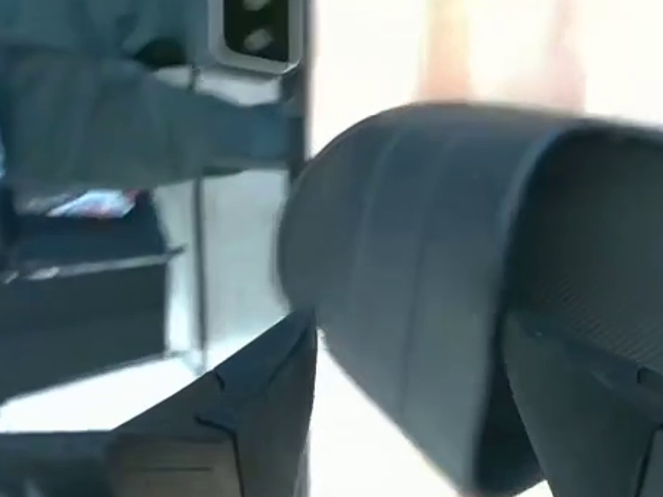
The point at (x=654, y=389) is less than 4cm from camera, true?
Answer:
no
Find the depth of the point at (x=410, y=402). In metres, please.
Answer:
It's 0.129m away.
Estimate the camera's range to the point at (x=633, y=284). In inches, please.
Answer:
4.9in, roughly.
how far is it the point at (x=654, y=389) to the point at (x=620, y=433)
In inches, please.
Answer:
It comes to 0.4in.
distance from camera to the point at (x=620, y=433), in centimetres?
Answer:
I'd estimate 6.2cm.
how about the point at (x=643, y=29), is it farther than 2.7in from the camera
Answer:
yes
